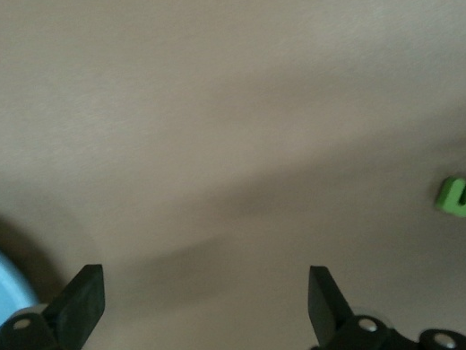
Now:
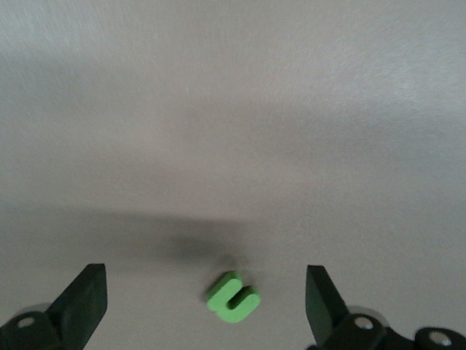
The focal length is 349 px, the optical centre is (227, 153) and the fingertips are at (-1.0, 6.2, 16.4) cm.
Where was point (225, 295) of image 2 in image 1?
[454, 196]
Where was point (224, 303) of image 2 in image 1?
[456, 202]
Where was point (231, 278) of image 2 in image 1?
[454, 180]
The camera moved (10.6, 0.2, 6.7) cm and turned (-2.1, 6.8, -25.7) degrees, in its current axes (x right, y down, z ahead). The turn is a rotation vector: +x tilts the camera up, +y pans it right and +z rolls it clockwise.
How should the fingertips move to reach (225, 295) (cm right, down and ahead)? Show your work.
Same point in image 1: (454, 196)
Lens distortion: small
Without the rotation = (454, 196) rotated by (2.1, -6.8, 25.7) degrees = (364, 260)
Parallax in x = 364 − 225 = 139 px
Pixels from centre = 364 − 227 = 137 px
Depth = (focal length × move right − pixels from centre × move ahead) / parallax = (349 × 10.6 − 137 × 6.7) / 139 = (3699.4 − 917.9) / 139 = 2781.5 / 139 = 20.0 cm
Right of the camera = (x − centre x) × depth / focal length = (225 − 227) × 20.0 / 349 = -0.1 cm
Down from the camera = (y − centre y) × depth / focal length = (295 − 153) × 20.0 / 349 = 8.1 cm
From the fingertips = (right, down, depth) − fingertips = (-0.1, 8.1, 20.0) − (-1.0, 6.2, 16.4) = (0.9, 1.9, 3.6) cm
Is that point where the fingertips would close? no
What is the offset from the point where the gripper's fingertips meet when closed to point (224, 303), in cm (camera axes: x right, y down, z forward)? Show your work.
Same point in image 1: (456, 202)
Lens distortion: small
Without the rotation = (456, 202) rotated by (2.1, -6.8, 25.7) degrees = (363, 266)
Parallax in x = 363 − 224 = 139 px
Pixels from centre = 363 − 227 = 136 px
Depth = (focal length × move right − pixels from centre × move ahead) / parallax = (349 × 10.6 − 136 × 6.7) / 139 = (3699.4 − 911.2) / 139 = 2788.2 / 139 = 20.1 cm
Right of the camera = (x − centre x) × depth / focal length = (224 − 227) × 20.1 / 349 = -0.2 cm
Down from the camera = (y − centre y) × depth / focal length = (303 − 153) × 20.1 / 349 = 8.6 cm
From the fingertips = (right, down, depth) − fingertips = (-0.2, 8.6, 20.1) − (-1.0, 6.2, 16.4) = (0.8, 2.4, 3.7) cm
Is that point where the fingertips would close? no
